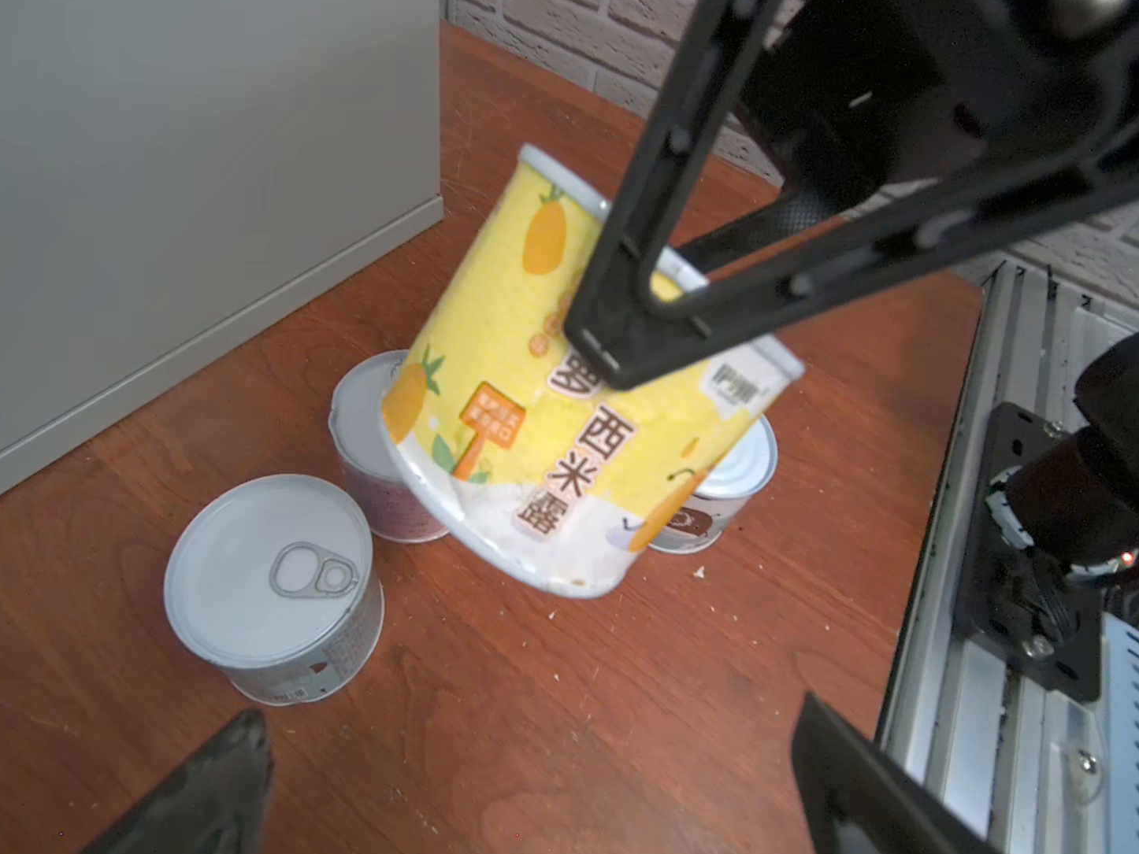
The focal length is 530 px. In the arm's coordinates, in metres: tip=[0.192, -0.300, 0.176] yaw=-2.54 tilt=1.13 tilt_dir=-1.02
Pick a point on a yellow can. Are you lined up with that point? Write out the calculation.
Yellow can: at (555, 470)
Going straight down, the gripper lands at: (486, 814)
Offset right in the picture ≈ 0.002 m
Offset up in the picture ≈ 0.037 m
Picture right, in the arm's axes = (cos(yaw), sin(yaw)) = (cos(-2.54), sin(-2.54)) = (-0.824, -0.566)
Picture up, in the arm's axes = (-sin(yaw), cos(yaw)) = (0.566, -0.824)
Move = offset right × picture right + offset up × picture up = 0.002 × (-0.824, -0.566) + 0.037 × (0.566, -0.824) = (0.019, -0.032) m
New position = tip + move = (0.192, -0.300) + (0.019, -0.032) = (0.211, -0.332) m
Length of the move = √(0.019² + (-0.032)²) = 0.037 m
Lined up (within 0.02 m)? 0.037 ≥ 0.02, so no
